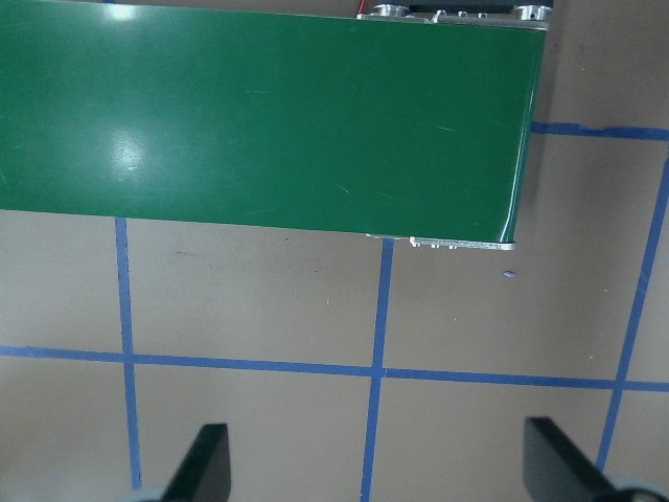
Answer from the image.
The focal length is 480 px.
* **estimated depth of the spot at x=460, y=146:** 350 mm
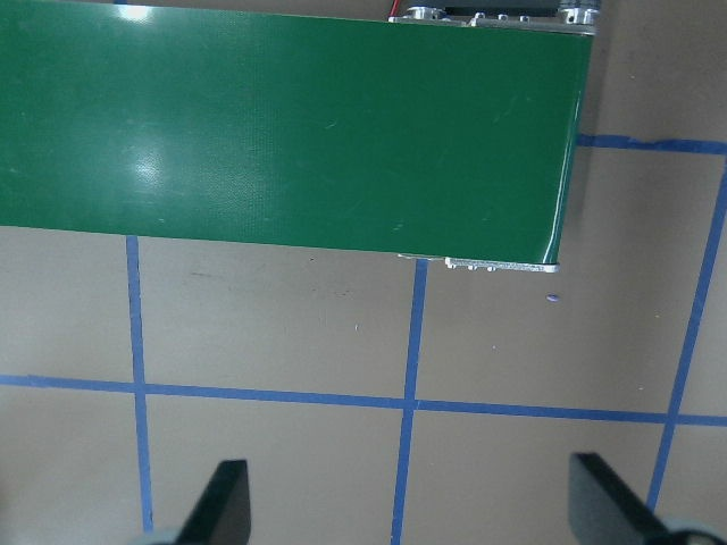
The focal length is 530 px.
* **estimated depth of the spot at x=248, y=390:** 474 mm
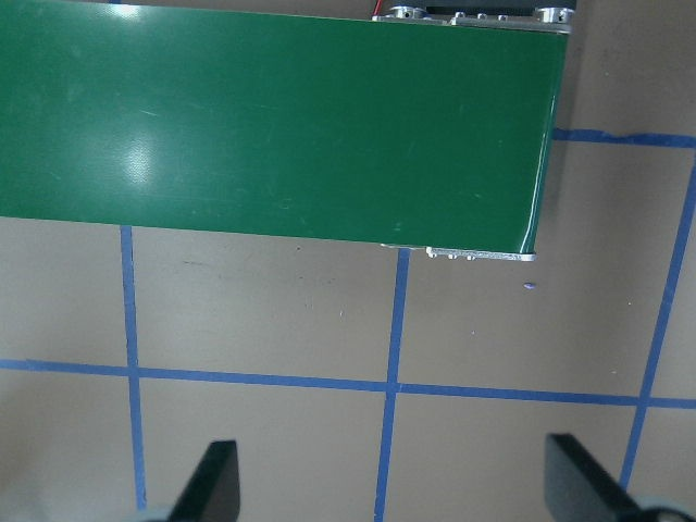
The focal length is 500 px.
* **estimated depth of the spot at x=293, y=380:** 475 mm
